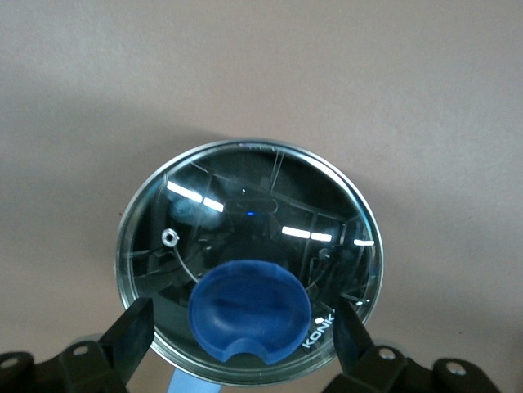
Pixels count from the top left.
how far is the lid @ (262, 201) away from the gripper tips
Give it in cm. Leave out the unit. 7.2
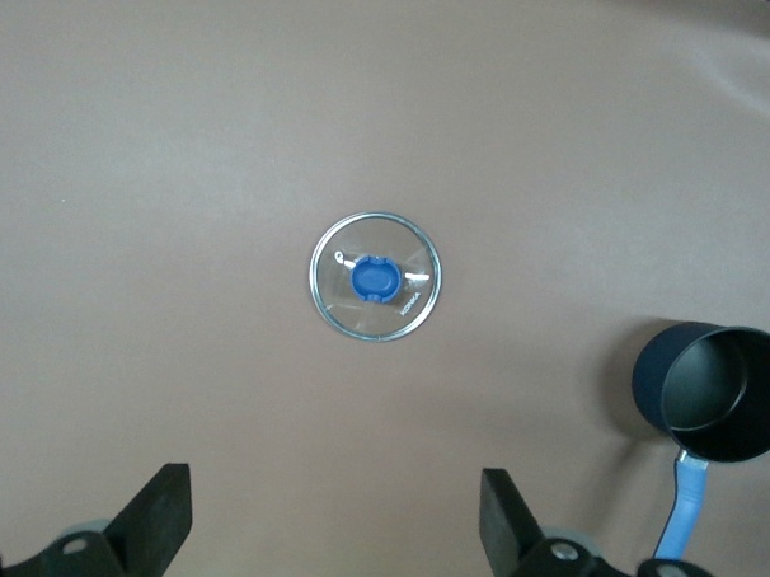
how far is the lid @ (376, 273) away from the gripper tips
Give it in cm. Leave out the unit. 44.7
